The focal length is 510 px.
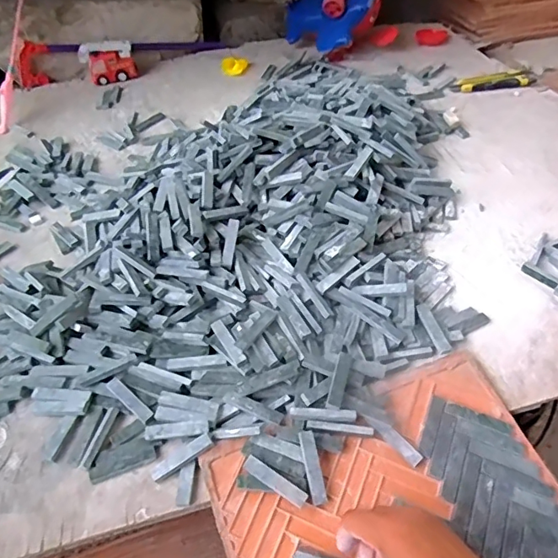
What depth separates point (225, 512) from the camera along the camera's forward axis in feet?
1.465

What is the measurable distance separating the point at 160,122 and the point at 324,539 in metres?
0.688

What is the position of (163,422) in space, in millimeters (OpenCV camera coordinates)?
(-112, 139, 493)

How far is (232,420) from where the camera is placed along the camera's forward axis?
50.1 centimetres

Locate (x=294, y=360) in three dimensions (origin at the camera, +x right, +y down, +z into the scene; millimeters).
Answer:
(16, 82, 516)

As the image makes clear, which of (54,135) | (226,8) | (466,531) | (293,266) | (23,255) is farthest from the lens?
(226,8)

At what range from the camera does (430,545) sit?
35.6 cm

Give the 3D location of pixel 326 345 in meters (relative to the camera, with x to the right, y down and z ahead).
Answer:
(0.050, 0.070, 0.538)

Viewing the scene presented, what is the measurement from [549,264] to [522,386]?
0.173 m

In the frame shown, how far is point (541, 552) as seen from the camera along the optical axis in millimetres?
419

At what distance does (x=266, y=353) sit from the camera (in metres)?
0.514

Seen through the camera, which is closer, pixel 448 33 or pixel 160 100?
pixel 160 100

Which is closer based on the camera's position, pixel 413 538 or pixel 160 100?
pixel 413 538

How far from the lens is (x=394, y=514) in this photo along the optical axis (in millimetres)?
375

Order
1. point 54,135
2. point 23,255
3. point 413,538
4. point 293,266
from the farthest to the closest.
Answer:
1. point 54,135
2. point 23,255
3. point 293,266
4. point 413,538

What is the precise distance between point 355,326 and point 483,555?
9.07 inches

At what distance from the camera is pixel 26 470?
0.472 metres

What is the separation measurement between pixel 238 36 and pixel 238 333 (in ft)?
2.610

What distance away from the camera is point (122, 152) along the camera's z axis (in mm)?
819

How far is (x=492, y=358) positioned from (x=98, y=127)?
2.344 feet

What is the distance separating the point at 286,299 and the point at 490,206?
1.054 ft

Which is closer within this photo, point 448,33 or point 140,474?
point 140,474

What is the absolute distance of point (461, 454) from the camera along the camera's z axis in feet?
1.532
